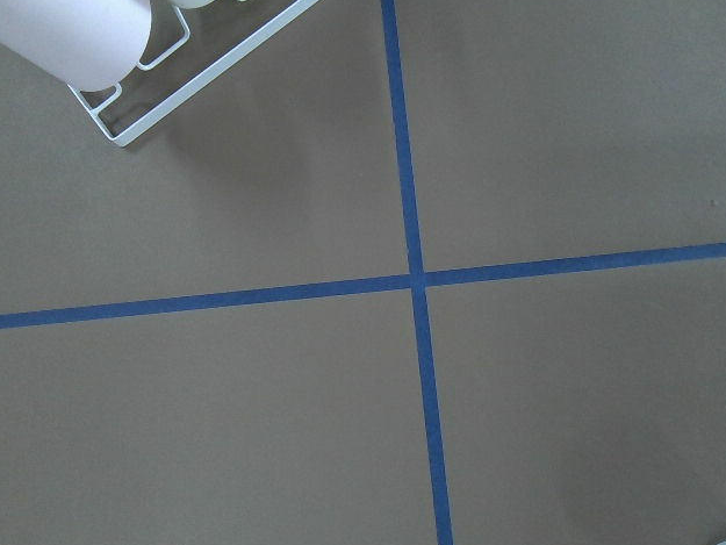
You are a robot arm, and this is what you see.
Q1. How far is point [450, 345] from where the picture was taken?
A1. around 36.8 centimeters

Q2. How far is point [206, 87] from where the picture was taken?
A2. around 40.0 centimeters

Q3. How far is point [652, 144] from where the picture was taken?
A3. around 37.5 centimeters

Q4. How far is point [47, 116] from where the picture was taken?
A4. around 40.5 centimeters

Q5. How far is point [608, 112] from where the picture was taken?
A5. around 38.0 centimeters

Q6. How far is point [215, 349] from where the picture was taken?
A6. around 37.7 centimeters

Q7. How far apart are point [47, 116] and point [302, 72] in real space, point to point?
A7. around 19.5 centimeters

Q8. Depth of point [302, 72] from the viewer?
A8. around 39.7 centimeters

